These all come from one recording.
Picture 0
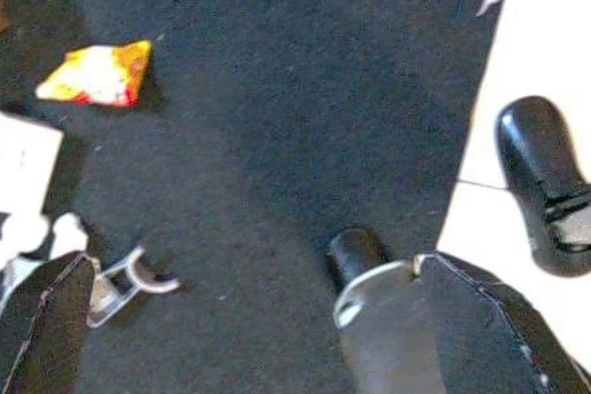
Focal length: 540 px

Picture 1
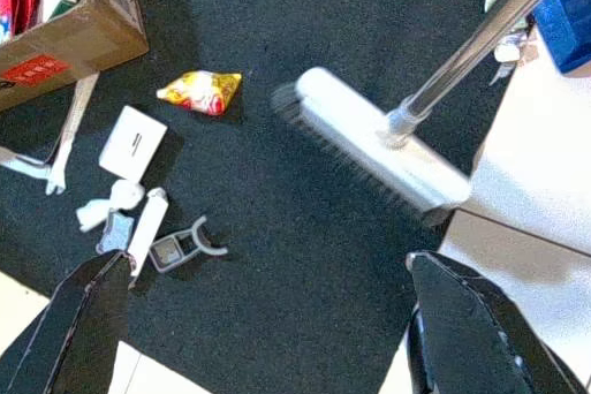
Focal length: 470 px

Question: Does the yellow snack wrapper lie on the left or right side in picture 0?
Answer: Left.

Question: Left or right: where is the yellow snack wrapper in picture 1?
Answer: Left.

